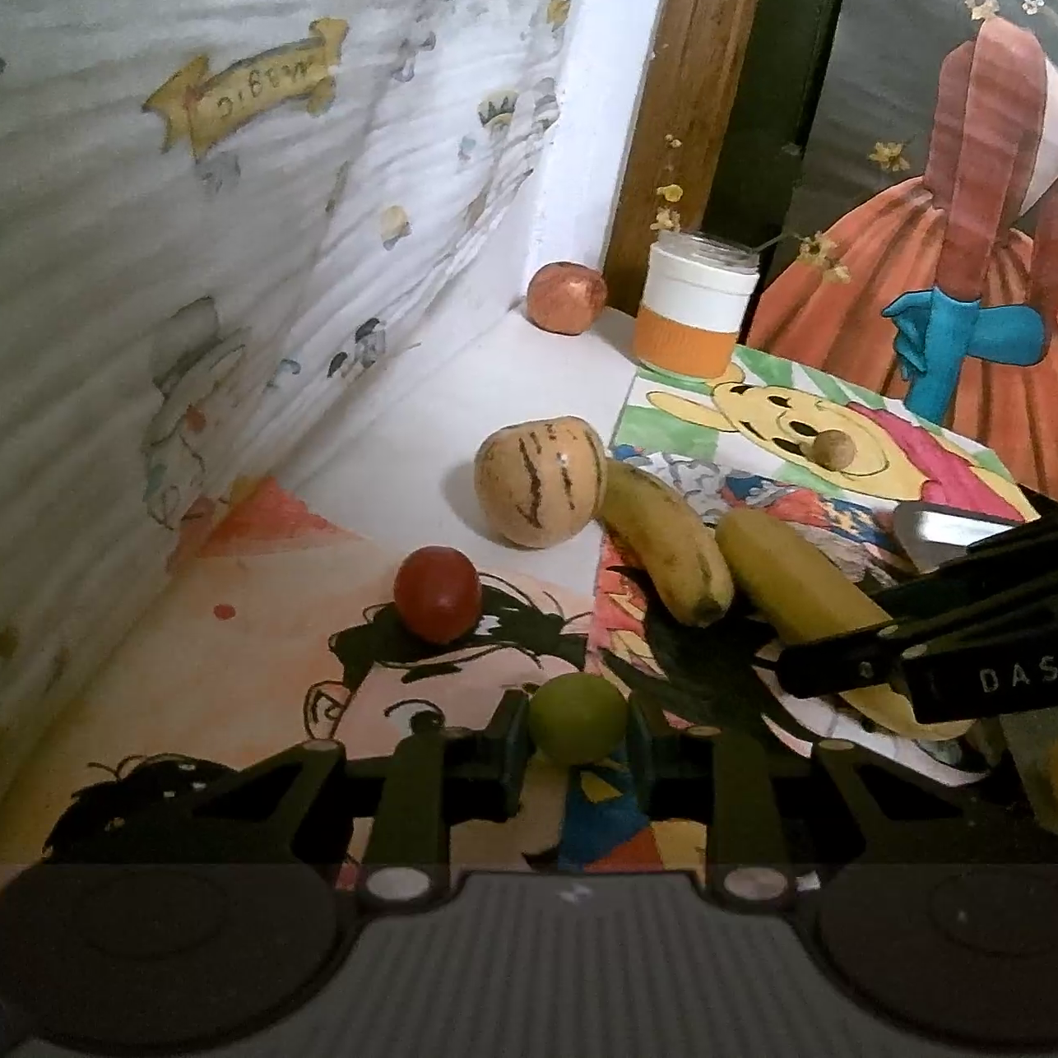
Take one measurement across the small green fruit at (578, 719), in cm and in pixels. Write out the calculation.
True size ≈ 2.3 cm
Edge pixels: (571, 673), (585, 764)
Size in the image = √((585 − 571)² + (764 − 673)²) = 92 px
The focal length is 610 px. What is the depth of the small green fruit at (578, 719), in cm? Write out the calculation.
Distance from the camera = focal length × true size / size in the image = 610 × 2.3 / 92 = 15.2 cm
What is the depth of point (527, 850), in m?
0.143
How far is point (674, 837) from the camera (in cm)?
15.3
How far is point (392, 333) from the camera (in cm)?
23.5
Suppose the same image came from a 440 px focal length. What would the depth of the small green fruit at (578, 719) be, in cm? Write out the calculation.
Distance from the camera = focal length × true size / size in the image = 440 × 2.3 / 92 = 11.0 cm
